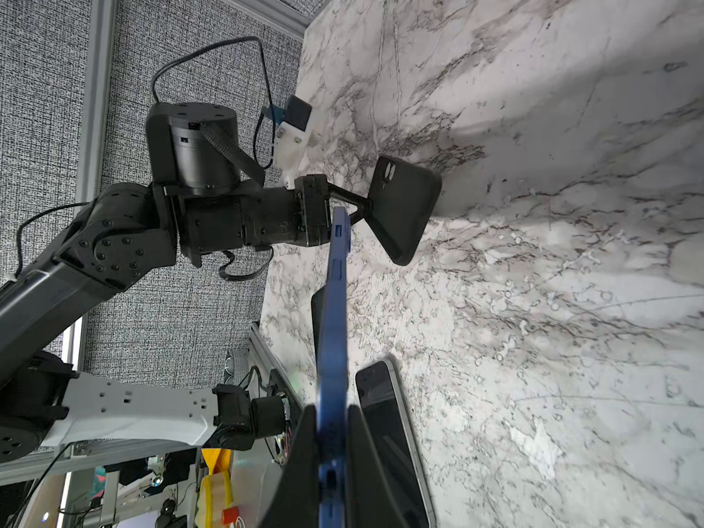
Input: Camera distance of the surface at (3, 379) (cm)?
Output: Approximately 26.8 cm.
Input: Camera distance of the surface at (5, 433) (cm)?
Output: Approximately 29.2 cm.
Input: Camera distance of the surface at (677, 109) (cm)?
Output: Approximately 17.3 cm.
